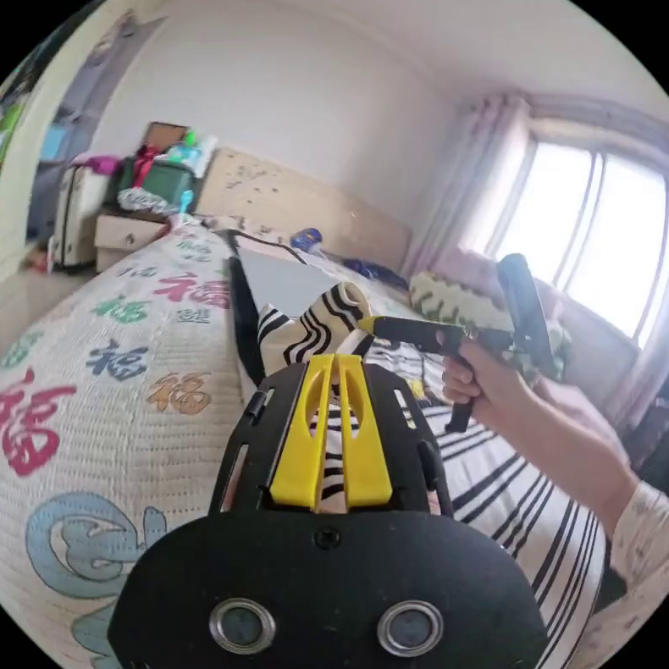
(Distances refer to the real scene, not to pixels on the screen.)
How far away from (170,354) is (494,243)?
315.9 cm

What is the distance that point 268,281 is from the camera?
34.93 inches

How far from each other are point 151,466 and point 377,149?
337.7cm

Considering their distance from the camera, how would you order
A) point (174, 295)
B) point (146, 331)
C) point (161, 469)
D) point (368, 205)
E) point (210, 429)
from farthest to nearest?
1. point (368, 205)
2. point (174, 295)
3. point (146, 331)
4. point (210, 429)
5. point (161, 469)

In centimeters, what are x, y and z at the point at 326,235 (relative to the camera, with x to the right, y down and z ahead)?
(-9.6, -117.7, 271.6)

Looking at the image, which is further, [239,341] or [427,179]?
[427,179]

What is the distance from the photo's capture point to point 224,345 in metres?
0.406

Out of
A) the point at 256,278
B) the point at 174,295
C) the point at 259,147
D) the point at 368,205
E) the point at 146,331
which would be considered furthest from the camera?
the point at 368,205

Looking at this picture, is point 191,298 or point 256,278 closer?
point 191,298

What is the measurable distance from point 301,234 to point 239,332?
2.356m

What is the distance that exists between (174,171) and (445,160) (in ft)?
10.488

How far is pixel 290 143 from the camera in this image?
211.5 centimetres

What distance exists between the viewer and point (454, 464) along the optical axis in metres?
0.323

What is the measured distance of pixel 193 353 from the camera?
0.356 m

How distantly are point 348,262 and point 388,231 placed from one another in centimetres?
86.9

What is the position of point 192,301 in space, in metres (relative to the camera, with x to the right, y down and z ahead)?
(-0.355, -0.086, 0.535)

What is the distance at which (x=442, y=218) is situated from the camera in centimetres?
251.7

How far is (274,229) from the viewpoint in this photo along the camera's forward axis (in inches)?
95.39

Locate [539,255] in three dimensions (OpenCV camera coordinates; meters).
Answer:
(2.174, -0.891, 1.910)

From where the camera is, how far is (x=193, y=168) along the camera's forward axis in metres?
1.689

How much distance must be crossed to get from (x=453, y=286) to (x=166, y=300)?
1.807 metres

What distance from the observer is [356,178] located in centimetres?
255.8

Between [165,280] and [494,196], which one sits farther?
[494,196]
